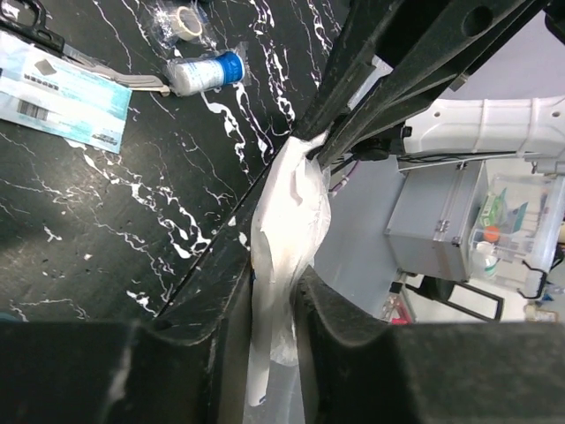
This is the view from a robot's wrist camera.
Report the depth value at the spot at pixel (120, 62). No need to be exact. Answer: 0.31 meters
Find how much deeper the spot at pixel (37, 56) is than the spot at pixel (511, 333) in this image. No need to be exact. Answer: 0.22 meters
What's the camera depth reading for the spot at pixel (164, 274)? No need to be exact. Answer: 0.36 meters
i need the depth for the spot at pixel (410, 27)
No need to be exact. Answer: 0.14 meters
